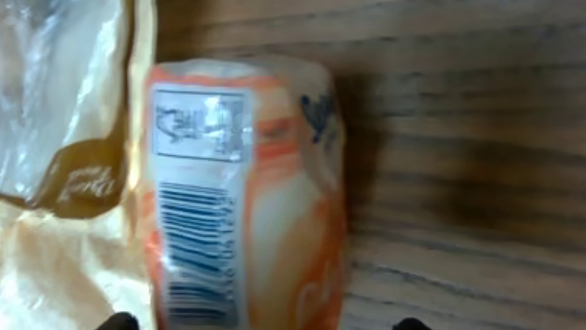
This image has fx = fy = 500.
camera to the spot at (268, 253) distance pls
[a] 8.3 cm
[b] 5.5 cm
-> a
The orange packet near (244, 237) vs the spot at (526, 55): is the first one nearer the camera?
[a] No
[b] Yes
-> b
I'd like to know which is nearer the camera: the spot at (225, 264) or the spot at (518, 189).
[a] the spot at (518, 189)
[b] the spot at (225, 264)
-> b
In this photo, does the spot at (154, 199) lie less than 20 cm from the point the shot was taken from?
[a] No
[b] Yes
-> b
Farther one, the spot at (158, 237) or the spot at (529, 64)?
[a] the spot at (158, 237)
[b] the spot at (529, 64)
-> b
